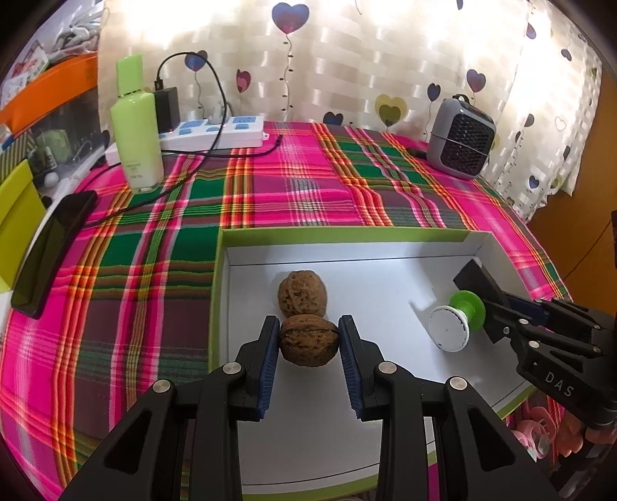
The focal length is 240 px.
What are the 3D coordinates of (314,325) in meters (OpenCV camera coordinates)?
(0.003, 0.029, 0.107)

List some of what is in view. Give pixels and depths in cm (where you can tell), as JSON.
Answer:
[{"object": "green bottle", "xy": [137, 127], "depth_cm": 15.4}, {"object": "brown walnut", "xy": [309, 340], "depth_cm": 10.3}, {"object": "black phone", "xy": [50, 251]}]

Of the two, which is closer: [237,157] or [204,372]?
[204,372]

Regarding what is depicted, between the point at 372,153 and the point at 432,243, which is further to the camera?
the point at 372,153

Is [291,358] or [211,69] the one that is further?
[211,69]

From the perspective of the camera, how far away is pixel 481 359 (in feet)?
0.442

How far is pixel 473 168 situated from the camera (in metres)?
0.307

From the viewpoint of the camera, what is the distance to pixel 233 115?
1.202ft

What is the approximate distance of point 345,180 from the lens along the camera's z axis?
9.96 inches

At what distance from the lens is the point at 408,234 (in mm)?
164

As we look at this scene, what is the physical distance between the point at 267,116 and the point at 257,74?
0.291ft

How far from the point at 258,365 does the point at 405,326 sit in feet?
0.357

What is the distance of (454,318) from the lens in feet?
0.402

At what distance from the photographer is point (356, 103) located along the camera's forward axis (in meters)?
0.391

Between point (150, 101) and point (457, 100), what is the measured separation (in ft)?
1.318

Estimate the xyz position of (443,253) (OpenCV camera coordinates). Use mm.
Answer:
(122, -8, 190)

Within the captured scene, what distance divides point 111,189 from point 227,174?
6.21 inches

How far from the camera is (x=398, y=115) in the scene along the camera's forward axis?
41.2 centimetres
